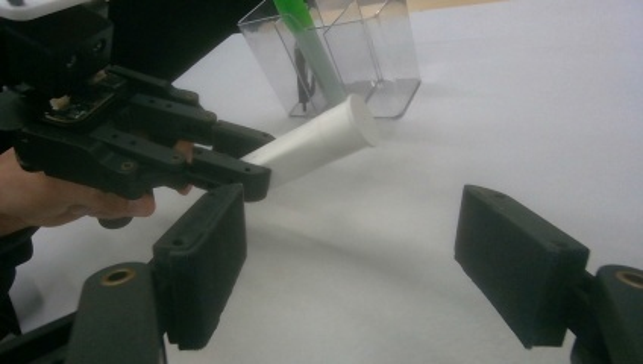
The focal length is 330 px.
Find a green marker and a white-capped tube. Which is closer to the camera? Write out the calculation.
Green marker: pixel (331, 84), depth ≈ 27.9 cm
White-capped tube: pixel (340, 132), depth ≈ 14.9 cm
Depths: 14.9 < 27.9
Closer: white-capped tube
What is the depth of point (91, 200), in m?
0.192
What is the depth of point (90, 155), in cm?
15.2
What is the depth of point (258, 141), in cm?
19.1
